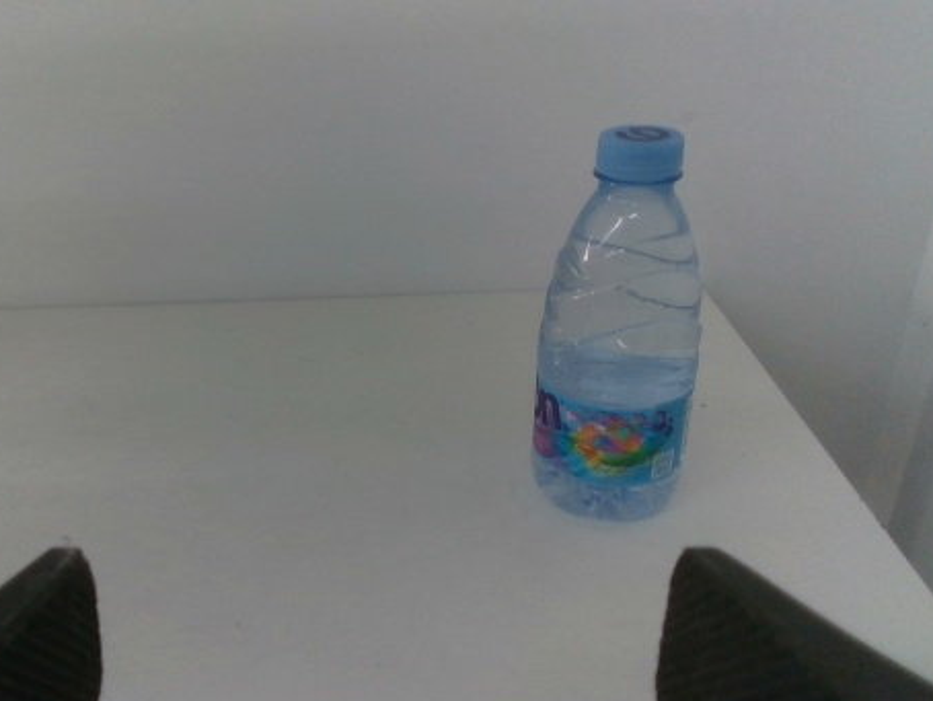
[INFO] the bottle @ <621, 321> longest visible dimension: 6.5 inches.
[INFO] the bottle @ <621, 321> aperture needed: 2.4 inches.
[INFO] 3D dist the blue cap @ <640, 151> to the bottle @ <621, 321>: 2.6 inches.
